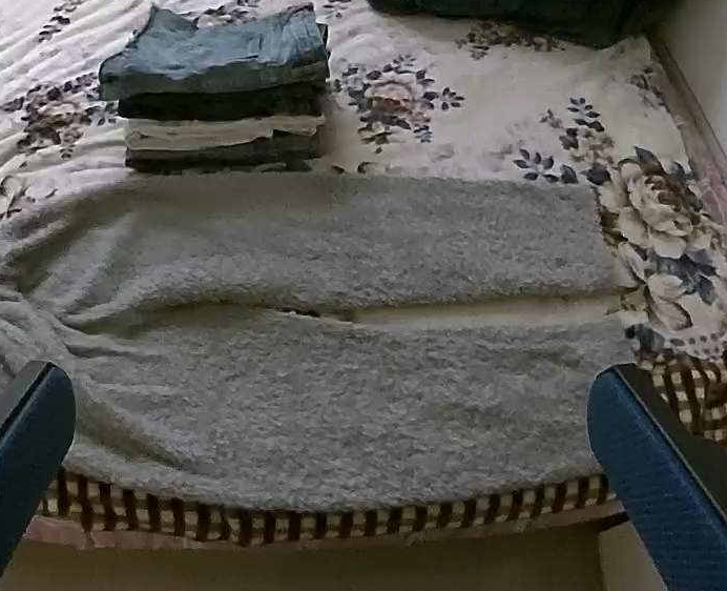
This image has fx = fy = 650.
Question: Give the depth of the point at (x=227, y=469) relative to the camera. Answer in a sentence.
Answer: The point at (x=227, y=469) has a depth from the camera of 72 cm.

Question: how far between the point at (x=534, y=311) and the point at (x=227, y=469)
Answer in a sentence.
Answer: The real-world distance between the point at (x=534, y=311) and the point at (x=227, y=469) is approximately 44 cm.

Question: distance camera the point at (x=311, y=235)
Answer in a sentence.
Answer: The range from the camera to the point at (x=311, y=235) is 89 cm.

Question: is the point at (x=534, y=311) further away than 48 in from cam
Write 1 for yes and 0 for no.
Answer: 0

